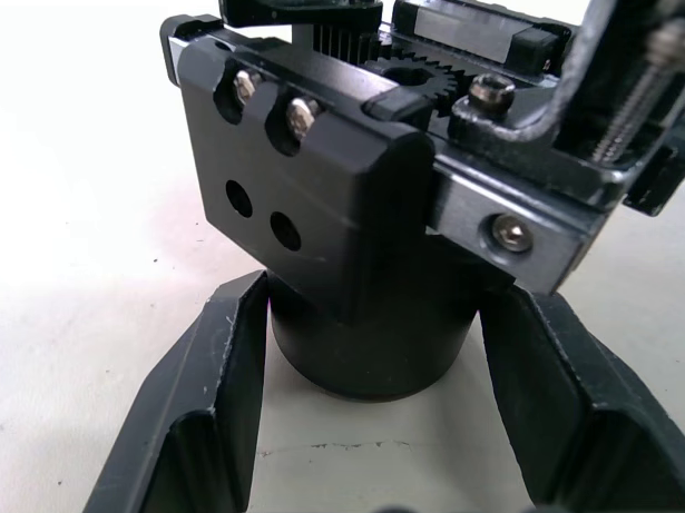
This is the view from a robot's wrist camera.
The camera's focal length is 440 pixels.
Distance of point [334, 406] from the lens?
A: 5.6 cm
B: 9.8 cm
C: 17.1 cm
B
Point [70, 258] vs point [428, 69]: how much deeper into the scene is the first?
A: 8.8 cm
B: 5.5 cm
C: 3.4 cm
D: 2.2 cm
B
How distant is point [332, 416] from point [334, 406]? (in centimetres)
0.2 cm
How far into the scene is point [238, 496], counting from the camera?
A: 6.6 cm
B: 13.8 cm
A
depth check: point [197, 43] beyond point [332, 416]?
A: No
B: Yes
A
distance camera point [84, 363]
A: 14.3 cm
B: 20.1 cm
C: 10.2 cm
C
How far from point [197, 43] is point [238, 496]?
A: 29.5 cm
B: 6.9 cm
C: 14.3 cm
B
